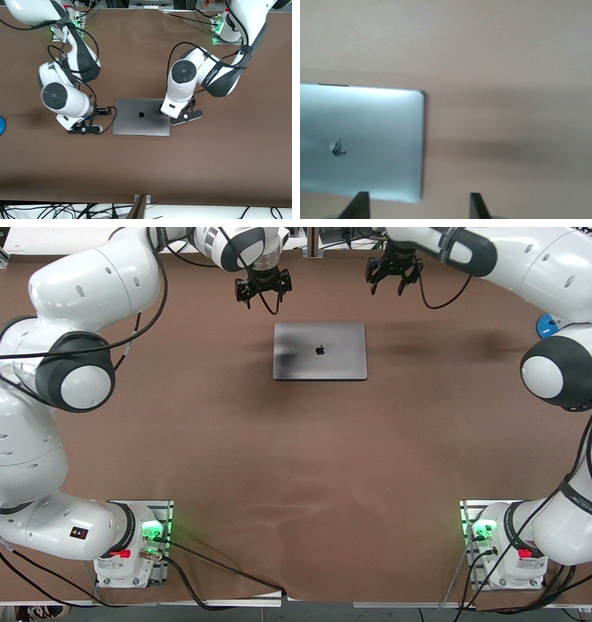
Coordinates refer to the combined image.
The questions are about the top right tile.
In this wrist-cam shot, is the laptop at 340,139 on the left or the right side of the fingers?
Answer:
I'd say left.
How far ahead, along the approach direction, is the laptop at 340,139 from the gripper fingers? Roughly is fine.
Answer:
The laptop at 340,139 is 9 in ahead.
